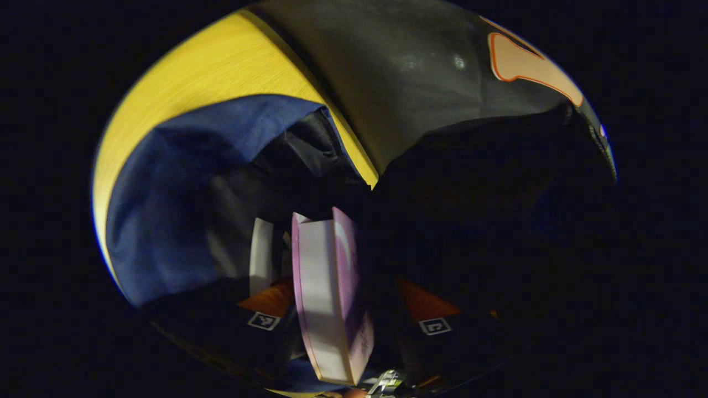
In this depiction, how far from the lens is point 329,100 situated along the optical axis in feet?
1.026

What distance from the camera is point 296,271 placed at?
91 millimetres

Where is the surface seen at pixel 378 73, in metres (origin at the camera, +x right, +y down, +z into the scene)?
(0.040, -0.241, 0.217)

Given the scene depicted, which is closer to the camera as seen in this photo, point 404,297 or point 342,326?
point 342,326

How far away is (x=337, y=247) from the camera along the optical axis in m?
0.092

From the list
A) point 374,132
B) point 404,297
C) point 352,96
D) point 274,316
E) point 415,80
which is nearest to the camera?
point 274,316

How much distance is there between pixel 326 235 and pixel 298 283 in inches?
1.43

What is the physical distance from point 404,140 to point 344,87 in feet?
0.645

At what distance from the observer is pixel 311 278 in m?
0.089

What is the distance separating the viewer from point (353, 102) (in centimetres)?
30.0

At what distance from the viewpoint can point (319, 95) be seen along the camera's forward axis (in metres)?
0.290

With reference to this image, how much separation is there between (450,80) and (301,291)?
359 millimetres

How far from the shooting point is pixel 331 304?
0.080m

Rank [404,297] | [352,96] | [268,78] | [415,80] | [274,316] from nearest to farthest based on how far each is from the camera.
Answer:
[274,316] → [404,297] → [268,78] → [415,80] → [352,96]

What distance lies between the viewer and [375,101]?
0.284 m

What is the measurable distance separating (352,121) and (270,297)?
38.9 cm

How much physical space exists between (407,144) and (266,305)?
1.403ft

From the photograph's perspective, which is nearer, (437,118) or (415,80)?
(415,80)

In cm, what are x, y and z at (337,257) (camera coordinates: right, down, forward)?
(-0.9, 3.3, 9.0)

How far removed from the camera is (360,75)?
0.227 meters

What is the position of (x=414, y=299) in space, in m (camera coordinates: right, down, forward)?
(0.041, 0.075, 0.098)

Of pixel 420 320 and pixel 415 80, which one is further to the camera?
pixel 415 80

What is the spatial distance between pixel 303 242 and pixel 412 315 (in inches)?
3.21
